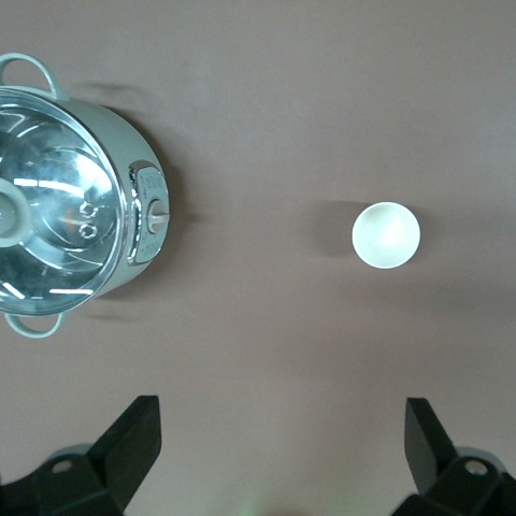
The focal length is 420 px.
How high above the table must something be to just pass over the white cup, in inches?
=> 3.1
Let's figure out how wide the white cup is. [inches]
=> 3.1
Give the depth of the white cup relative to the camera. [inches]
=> 19.4
